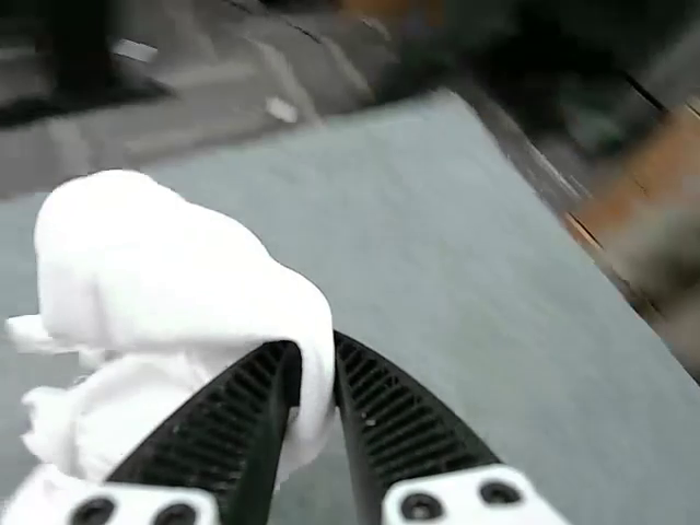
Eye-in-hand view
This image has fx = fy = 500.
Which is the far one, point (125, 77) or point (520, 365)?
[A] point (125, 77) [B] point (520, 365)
A

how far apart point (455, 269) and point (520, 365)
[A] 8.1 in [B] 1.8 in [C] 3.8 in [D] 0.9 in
C

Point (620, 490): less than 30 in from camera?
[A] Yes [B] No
A

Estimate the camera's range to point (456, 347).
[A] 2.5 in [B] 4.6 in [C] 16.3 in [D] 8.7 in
C

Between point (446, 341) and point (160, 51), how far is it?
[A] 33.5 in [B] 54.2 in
B

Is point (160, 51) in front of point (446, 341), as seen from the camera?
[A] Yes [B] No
B

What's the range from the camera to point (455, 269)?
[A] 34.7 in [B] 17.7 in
B

